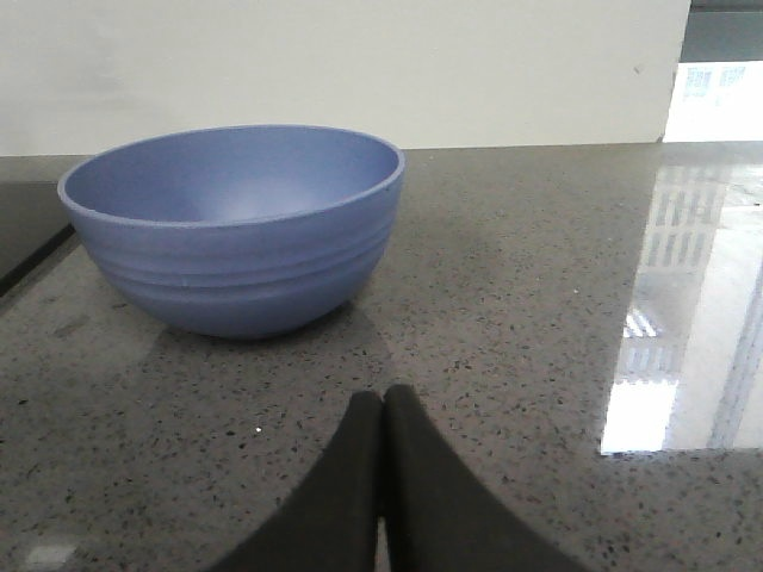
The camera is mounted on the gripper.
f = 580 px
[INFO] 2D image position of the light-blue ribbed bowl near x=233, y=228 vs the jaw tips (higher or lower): higher
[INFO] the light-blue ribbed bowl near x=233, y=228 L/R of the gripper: left
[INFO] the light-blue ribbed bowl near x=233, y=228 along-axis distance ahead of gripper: 9.5 centimeters
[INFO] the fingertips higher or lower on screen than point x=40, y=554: higher
